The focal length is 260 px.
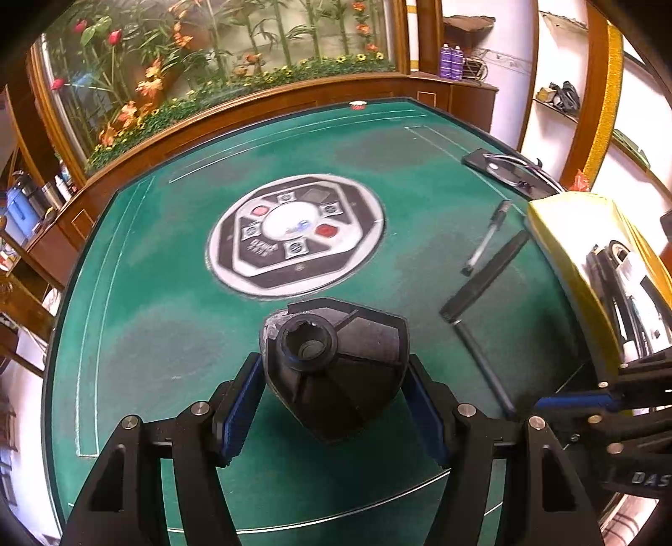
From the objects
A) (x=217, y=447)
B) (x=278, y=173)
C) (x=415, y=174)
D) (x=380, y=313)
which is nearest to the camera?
(x=217, y=447)

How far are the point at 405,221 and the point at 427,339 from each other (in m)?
0.128

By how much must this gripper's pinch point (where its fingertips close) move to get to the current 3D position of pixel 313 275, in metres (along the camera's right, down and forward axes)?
(-0.016, -0.046, 0.089)

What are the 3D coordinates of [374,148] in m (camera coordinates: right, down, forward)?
(0.066, -0.219, 0.355)

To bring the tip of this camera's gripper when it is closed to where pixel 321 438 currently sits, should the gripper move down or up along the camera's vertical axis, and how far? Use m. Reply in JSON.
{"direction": "down", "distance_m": 0.024}

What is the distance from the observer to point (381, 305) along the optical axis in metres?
0.196

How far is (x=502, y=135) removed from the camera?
1132 millimetres

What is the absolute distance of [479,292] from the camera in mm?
192

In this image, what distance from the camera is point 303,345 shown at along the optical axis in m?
0.104

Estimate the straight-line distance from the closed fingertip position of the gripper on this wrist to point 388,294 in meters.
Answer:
0.089

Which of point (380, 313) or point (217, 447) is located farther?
point (380, 313)

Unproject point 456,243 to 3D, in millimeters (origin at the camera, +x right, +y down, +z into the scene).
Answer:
(120, -44, 225)

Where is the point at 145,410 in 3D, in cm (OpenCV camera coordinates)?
(-15.7, 10.2, 15.8)

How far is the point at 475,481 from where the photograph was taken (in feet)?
0.144

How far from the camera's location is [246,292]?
21.7 centimetres

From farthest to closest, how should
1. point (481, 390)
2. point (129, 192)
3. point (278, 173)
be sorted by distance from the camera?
1. point (129, 192)
2. point (278, 173)
3. point (481, 390)

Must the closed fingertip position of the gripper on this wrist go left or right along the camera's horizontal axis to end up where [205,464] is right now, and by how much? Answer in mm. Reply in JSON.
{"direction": "left", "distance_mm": 33}

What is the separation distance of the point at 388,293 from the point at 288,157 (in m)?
0.290

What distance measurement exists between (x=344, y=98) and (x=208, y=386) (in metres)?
1.339

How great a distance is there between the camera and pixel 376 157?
1.102 ft

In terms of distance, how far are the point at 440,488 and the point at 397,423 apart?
0.180 feet

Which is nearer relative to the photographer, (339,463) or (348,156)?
(339,463)

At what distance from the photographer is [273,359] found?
10.1 centimetres

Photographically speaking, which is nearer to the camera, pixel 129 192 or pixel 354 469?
pixel 354 469

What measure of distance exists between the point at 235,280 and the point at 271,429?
137 mm

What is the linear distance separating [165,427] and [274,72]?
1346 millimetres

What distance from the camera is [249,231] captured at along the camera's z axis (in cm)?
26.5
